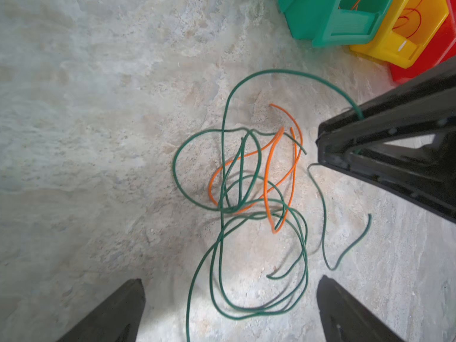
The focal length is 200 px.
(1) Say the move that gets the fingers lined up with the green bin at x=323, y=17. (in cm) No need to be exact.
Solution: right by 8, up by 12
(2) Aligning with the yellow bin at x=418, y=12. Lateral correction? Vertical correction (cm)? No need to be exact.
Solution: right by 26, up by 15
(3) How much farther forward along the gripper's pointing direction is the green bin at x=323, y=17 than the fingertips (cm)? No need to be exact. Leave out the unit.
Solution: 16
